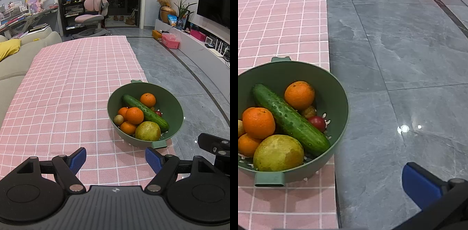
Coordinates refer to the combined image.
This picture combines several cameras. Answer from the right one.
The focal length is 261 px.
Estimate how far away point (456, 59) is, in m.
1.23
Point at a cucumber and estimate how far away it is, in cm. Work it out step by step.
Location: (291, 119)
Edge pixels: (279, 130), (297, 110)
Apparent size = √((297 - 279)² + (130 - 110)²) = 27 px
Real size ≈ 4.0 cm
Distance = focal length · real size / apparent size = 261 · 4.0 / 27 = 38.7 cm
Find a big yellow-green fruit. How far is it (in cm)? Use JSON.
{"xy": [279, 153], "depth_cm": 33.8}
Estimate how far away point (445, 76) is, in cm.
114.6
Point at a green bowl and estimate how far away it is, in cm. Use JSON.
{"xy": [341, 91], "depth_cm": 38.1}
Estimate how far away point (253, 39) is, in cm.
64.8
